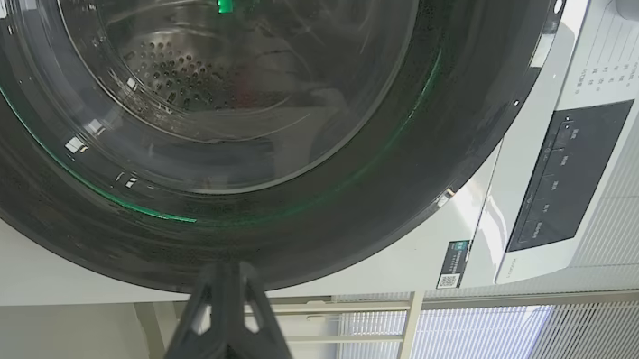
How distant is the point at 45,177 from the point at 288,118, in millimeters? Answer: ~239 mm
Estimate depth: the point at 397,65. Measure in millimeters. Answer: ~398 mm
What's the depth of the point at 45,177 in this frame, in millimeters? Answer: ~367 mm
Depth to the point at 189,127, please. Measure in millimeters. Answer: ~427 mm
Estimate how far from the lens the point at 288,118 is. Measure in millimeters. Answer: ~437 mm
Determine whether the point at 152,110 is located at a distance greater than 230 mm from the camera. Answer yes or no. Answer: yes
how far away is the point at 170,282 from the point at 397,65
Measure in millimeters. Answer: ~284 mm
